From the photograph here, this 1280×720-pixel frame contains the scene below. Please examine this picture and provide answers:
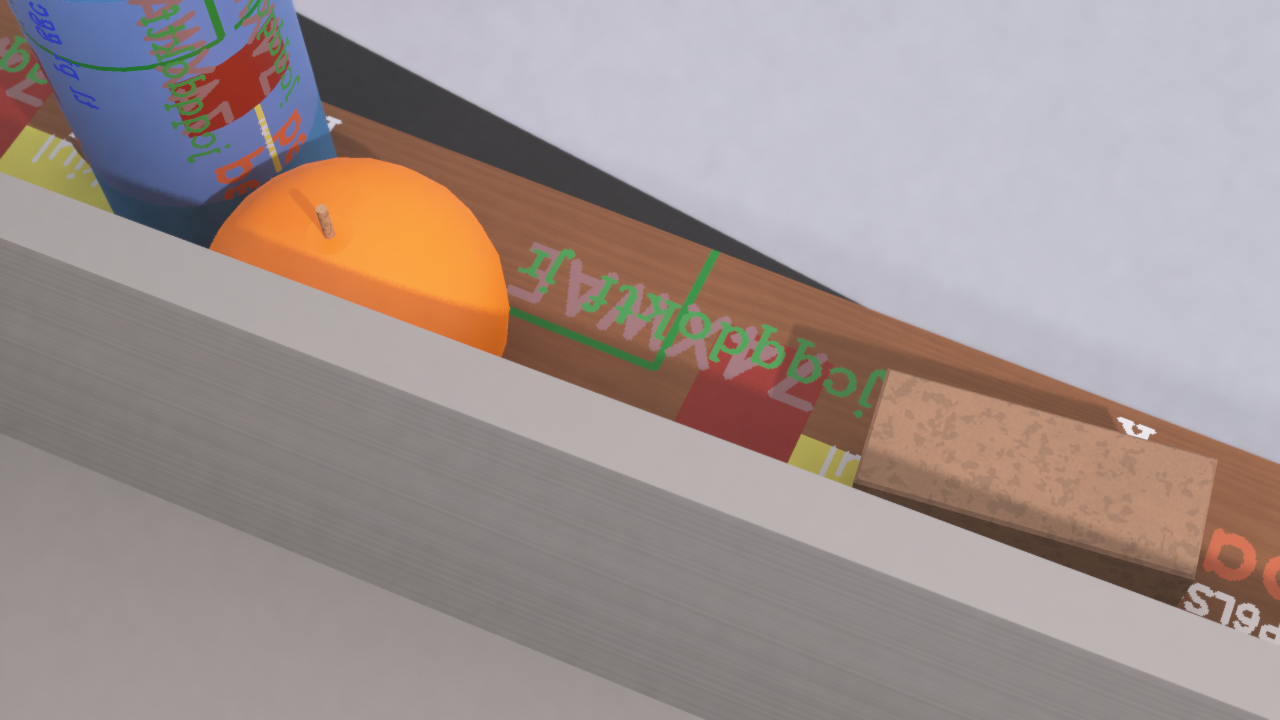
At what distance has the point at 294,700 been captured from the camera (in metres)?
0.408

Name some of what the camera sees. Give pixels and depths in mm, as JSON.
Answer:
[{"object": "box", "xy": [1041, 483], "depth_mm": 389}]

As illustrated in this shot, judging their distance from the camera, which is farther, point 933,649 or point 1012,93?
point 1012,93

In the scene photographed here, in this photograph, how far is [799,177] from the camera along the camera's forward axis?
153.6 centimetres

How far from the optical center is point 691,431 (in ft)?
1.014

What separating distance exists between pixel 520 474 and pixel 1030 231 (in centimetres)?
123.9

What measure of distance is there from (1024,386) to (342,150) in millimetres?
194

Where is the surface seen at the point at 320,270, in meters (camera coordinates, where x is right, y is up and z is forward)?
(-0.070, 0.020, 0.389)

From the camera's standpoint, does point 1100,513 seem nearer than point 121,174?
Yes

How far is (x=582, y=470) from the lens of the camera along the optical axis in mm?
311

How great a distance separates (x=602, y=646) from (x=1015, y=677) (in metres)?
0.109

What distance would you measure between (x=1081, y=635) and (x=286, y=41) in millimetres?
231

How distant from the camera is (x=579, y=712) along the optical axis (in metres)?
0.406

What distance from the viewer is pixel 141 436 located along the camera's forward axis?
39.9 cm

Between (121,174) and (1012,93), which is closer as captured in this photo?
(121,174)

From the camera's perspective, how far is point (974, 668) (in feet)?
1.031

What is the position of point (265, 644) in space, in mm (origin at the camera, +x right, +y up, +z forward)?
(-88, -67, 415)

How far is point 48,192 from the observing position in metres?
0.336
